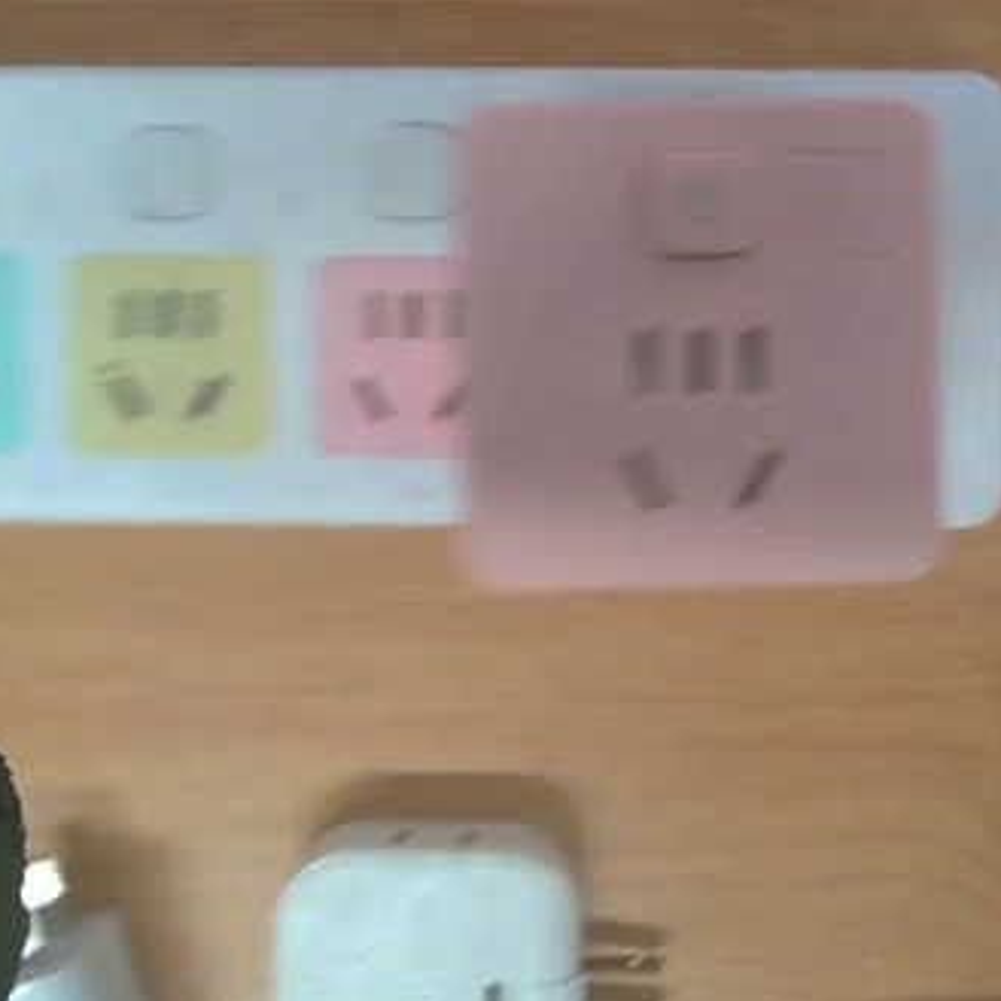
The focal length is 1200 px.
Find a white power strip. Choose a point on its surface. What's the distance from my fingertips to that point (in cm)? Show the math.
Where the fingertips would meet: at (567, 850), depth ≈ 9.5 cm
White power strip: at (22, 314), depth ≈ 20.3 cm
Ahead = object depth - fingertip depth = 20.3 - 9.5 = 10.8 cm
Right of the fingertips ≈ -9.2 cm
Down from the fingertips ≈ -5.3 cm
Straight-line distance = √(ahead² + right² + down²) = √(10.8² + (-9.2)² + (-5.3)²) = 15.1 cm
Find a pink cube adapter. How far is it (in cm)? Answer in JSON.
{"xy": [698, 345], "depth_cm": 14.4}
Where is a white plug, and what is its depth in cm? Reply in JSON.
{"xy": [424, 999], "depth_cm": 22.0}
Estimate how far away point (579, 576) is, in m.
0.145
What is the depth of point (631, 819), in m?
0.235
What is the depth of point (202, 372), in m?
0.203
